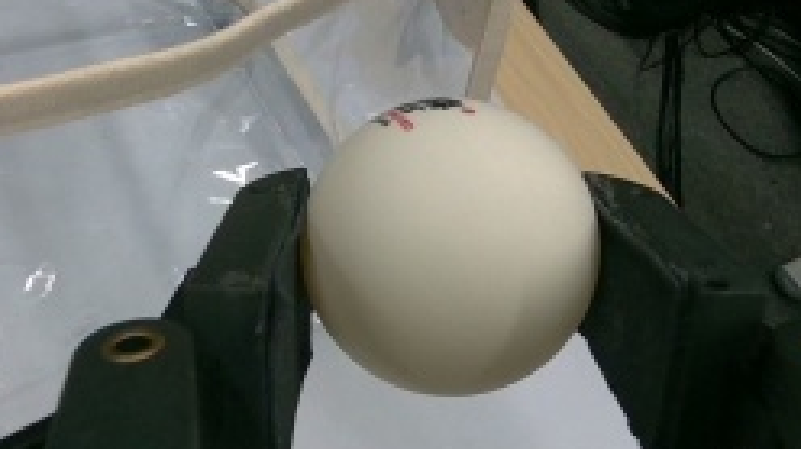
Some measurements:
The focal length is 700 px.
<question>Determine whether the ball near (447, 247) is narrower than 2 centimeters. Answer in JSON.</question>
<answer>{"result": false}</answer>
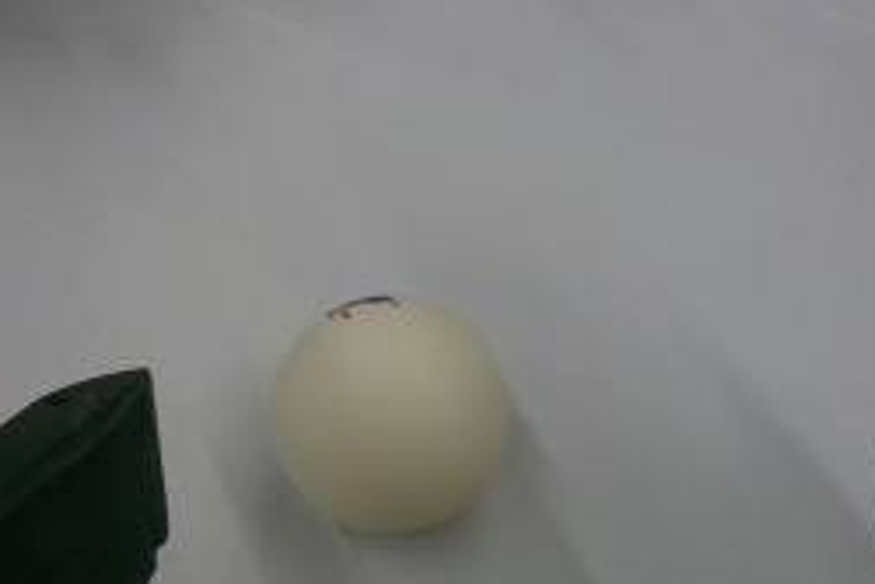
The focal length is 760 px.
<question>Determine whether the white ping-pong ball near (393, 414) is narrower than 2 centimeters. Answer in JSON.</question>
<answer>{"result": false}</answer>
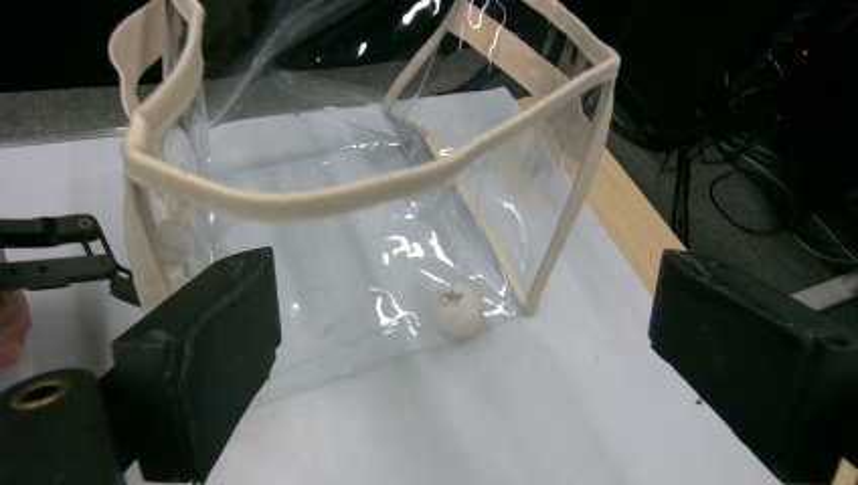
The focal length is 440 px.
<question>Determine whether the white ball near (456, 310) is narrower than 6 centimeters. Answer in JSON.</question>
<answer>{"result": true}</answer>
